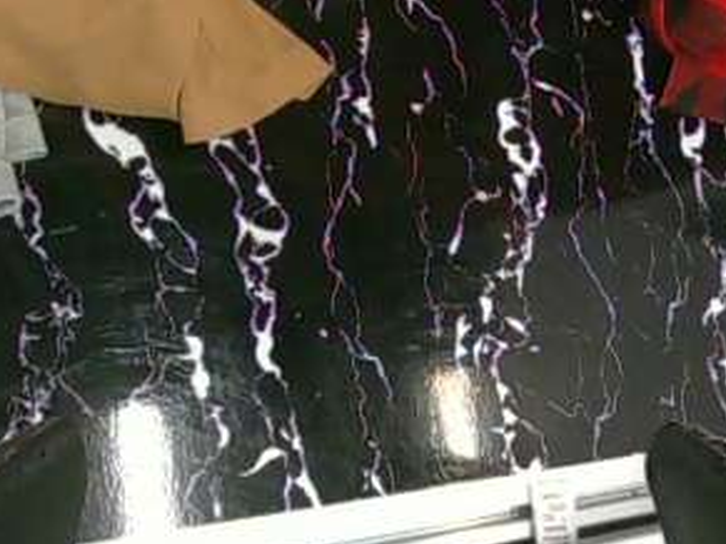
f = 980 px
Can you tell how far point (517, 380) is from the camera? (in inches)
Around 20.1 in.
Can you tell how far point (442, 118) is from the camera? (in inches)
Around 20.5 in.
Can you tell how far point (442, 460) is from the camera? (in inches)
Around 19.0 in.
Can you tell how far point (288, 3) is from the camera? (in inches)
Around 19.5 in.
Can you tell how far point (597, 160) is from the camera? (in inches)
Around 22.1 in.
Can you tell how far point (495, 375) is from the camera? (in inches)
Around 19.9 in.
